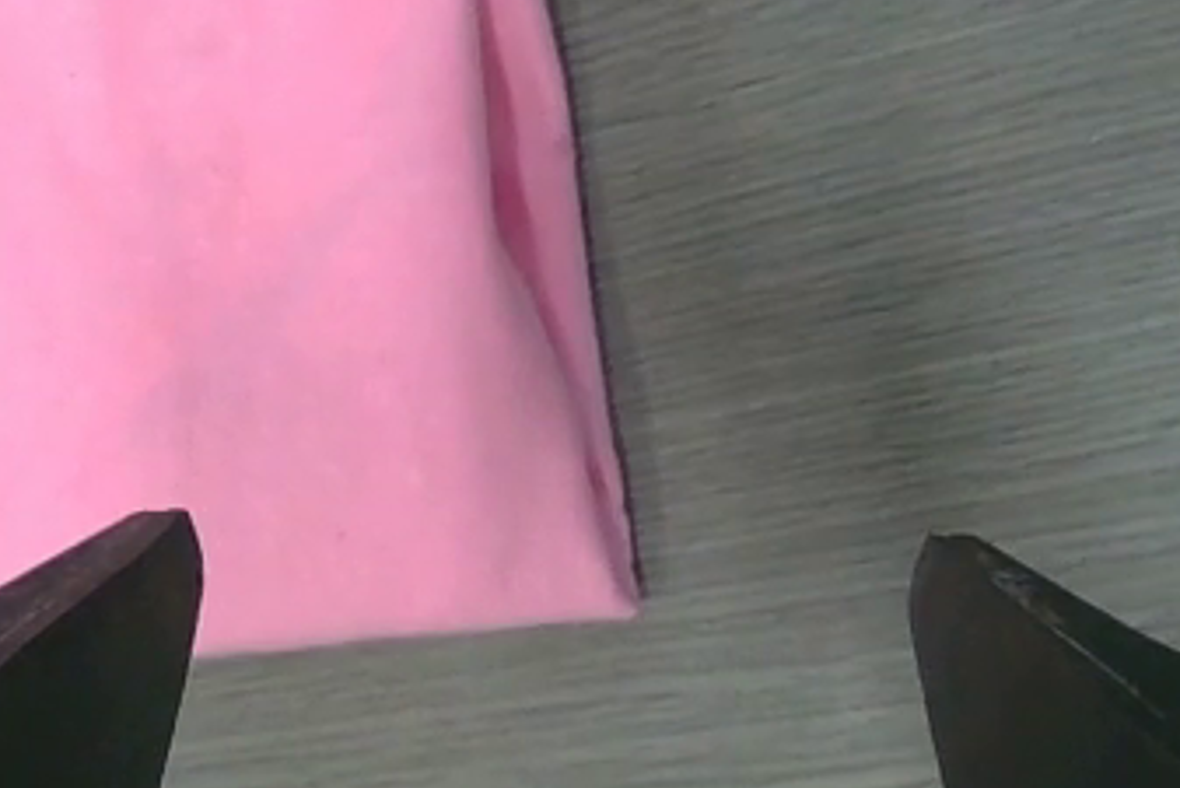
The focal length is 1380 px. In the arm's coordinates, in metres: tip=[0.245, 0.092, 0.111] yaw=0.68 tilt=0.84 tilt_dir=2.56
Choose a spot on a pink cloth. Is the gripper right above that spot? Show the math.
Pink cloth: pixel (57, 40)
Going straight down, the gripper lands at: (733, 457)
Error right in the picture ≈ -0.125 m
Error up in the picture ≈ 0.076 m
Picture right, in the arm's axes = (cos(yaw), sin(yaw)) = (cos(0.68), sin(0.68)) = (0.778, 0.629)
Picture up, in the arm's axes = (-sin(yaw), cos(yaw)) = (-0.629, 0.778)
Move = error right · picture right + error up · picture up = -0.125 · (0.778, 0.629) + 0.076 · (-0.629, 0.778) = (-0.145, -0.019) m
Goal = tip + move = (0.245, 0.092) + (-0.145, -0.019) = (0.100, 0.073) m
Distance to move = √((-0.145)² + (-0.019)²) = 0.146 m
Lined up (within 0.02 m)? 0.146 ≥ 0.02, so no
